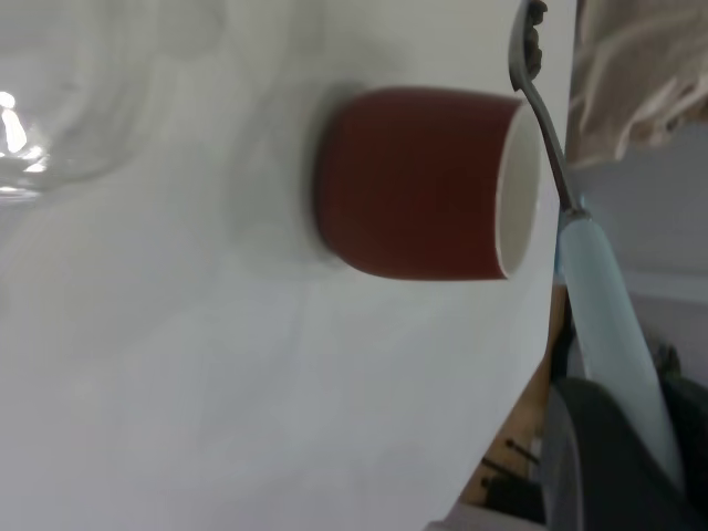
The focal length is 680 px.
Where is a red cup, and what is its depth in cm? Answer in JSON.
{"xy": [428, 176], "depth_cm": 28.8}
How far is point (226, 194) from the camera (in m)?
0.265
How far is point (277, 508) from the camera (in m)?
0.333
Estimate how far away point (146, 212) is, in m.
0.228
